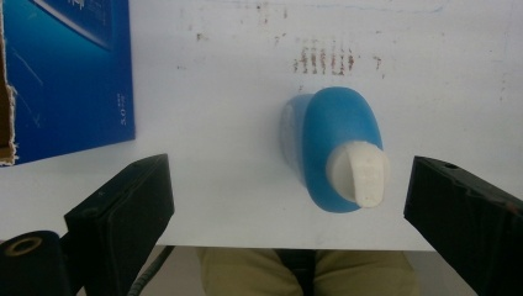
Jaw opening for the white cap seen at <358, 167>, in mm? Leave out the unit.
31
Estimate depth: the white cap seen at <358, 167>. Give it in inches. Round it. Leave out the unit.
5
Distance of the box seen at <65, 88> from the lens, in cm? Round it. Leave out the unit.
20
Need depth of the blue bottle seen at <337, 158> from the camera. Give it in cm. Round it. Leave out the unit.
14
